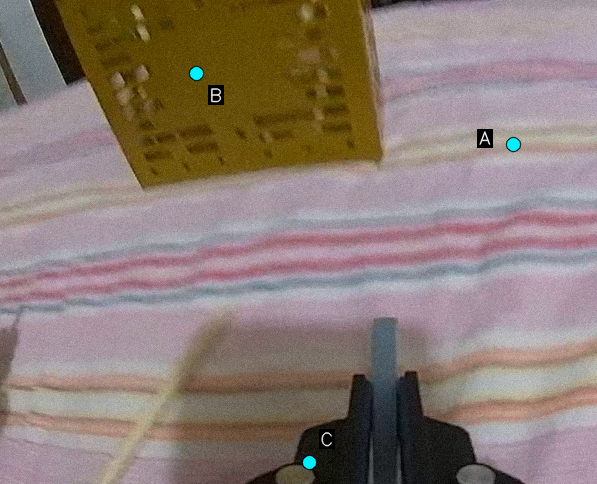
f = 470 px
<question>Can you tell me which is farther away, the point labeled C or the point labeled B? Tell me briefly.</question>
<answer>Farther: the point labeled B</answer>
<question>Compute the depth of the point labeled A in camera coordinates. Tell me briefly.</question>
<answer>Roughly 23 cm.</answer>
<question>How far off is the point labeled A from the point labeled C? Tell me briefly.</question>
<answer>I get 21 cm.</answer>
